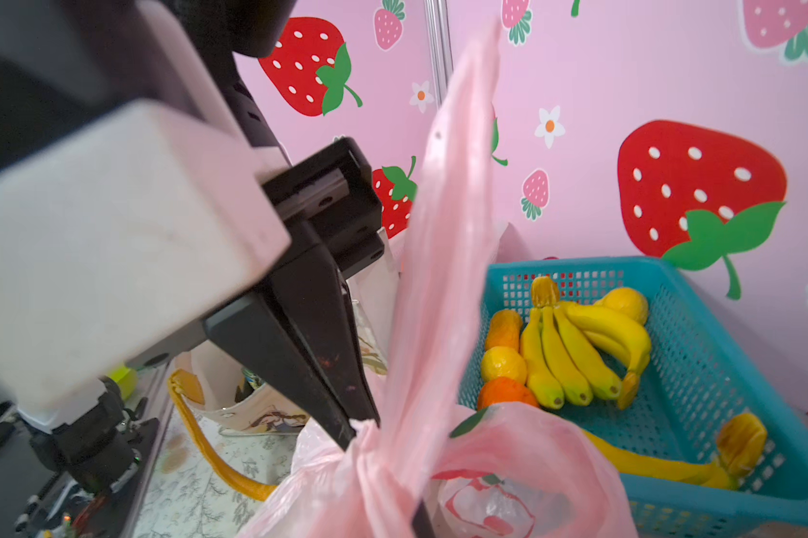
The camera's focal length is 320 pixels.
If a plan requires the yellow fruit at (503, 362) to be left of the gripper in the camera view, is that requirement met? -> No
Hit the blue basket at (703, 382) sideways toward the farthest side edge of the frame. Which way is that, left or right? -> Left
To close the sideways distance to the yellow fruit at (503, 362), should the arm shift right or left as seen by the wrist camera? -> Right
